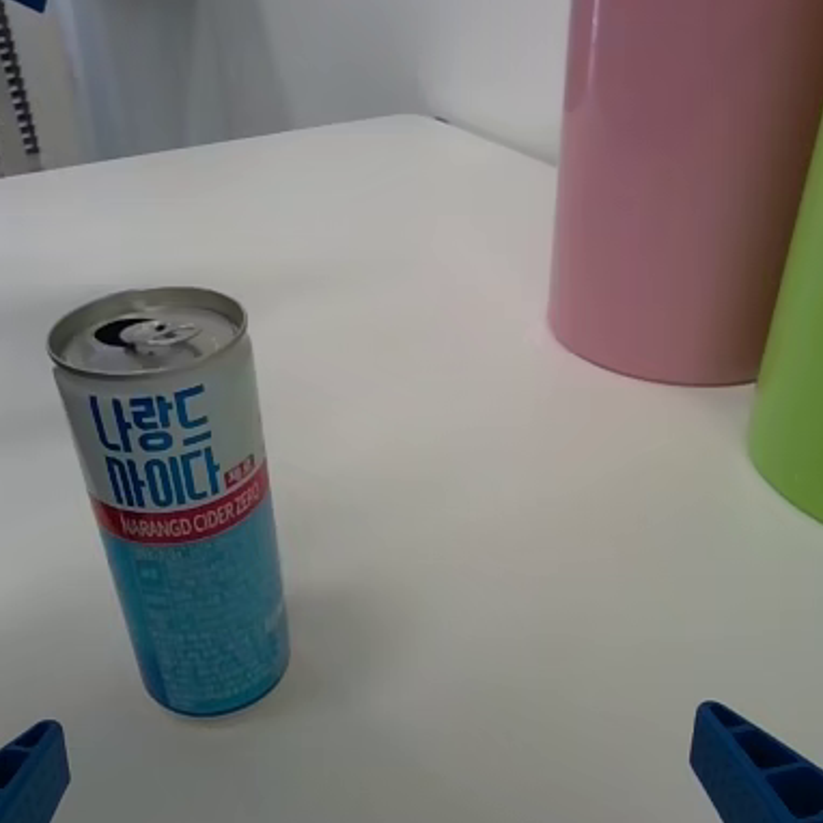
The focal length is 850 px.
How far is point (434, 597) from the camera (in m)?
0.324
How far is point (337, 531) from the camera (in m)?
0.357
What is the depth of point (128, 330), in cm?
22.3
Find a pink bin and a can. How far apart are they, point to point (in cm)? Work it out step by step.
Pink bin: at (701, 57), depth ~ 35.9 cm
Can: at (166, 421), depth ~ 20.8 cm
Difference across the image ~ 25.5 cm
Depth difference = 35.9 - 20.8 = 15.1 cm
Straight-line distance = sqrt(difference across the image**2 + depth difference**2) = sqrt(25.5**2 + 15.1**2) = 29.6 cm
